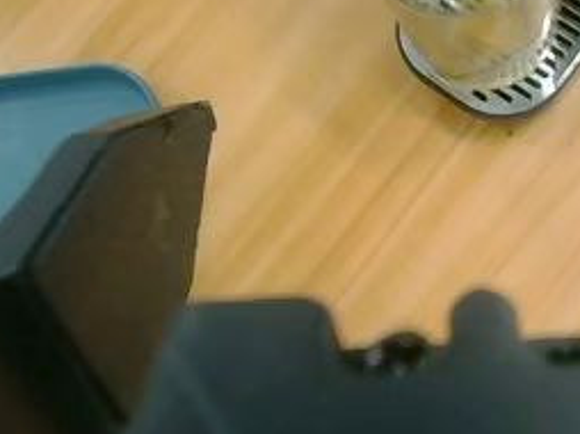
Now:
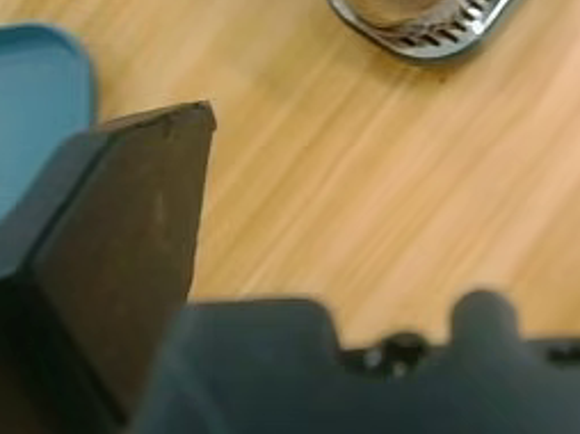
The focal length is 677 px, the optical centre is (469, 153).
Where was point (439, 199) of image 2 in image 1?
[507, 255]
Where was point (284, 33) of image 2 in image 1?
[351, 79]
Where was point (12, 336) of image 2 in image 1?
on the gripper
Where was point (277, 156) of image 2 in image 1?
[343, 205]
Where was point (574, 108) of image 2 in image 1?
out of view
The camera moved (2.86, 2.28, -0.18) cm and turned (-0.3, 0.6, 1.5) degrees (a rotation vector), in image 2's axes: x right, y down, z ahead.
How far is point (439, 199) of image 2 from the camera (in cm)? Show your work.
Same point in image 1: (507, 255)
Lens distortion: small
With the camera's turn undone = (507, 255) rotated by (0.3, -0.6, -1.5) degrees = (502, 250)
Parallax in x = 502 - 439 = 63 px
Pixels from centre = 502 - 469 = 33 px
Depth = (focal length × move right - pixels from centre × move ahead) / parallax = (677 × 2.86 - 33 × (-0.18)) / 63 = (1936.22 - (-5.94)) / 63 = 1942.16 / 63 = 30.8 cm
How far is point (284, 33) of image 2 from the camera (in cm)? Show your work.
Same point in image 1: (351, 79)
Lens distortion: small
With the camera's turn undone = (351, 79) rotated by (0.3, -0.6, -1.5) degrees = (342, 78)
Parallax in x = 342 - 284 = 58 px
Pixels from centre = 342 - 469 = -127 px
Depth = (focal length × move right - pixels from centre × move ahead) / parallax = (677 × 2.86 - (-127) × (-0.18)) / 58 = (1936.22 - 22.86) / 58 = 1913.36 / 58 = 33.0 cm
